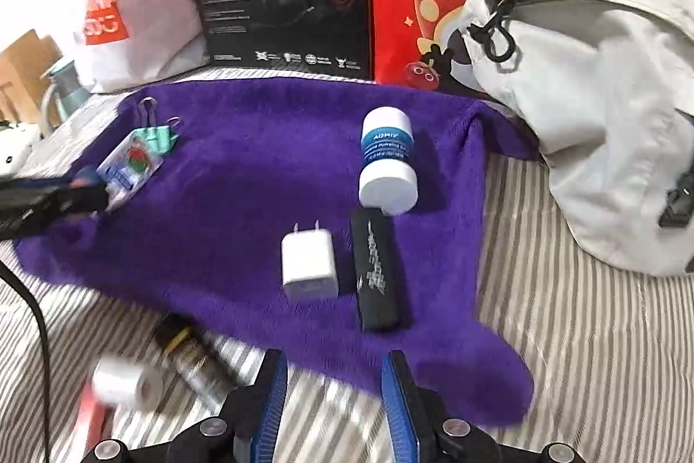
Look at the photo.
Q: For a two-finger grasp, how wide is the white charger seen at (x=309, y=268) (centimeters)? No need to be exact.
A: About 3 centimeters across.
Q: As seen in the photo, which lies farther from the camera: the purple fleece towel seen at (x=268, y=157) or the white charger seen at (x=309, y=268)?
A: The purple fleece towel, it's more distant.
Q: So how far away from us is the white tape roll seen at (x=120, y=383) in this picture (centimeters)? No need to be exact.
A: 15 centimeters or so.
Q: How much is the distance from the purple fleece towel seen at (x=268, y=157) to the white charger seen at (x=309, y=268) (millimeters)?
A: ~130 millimeters
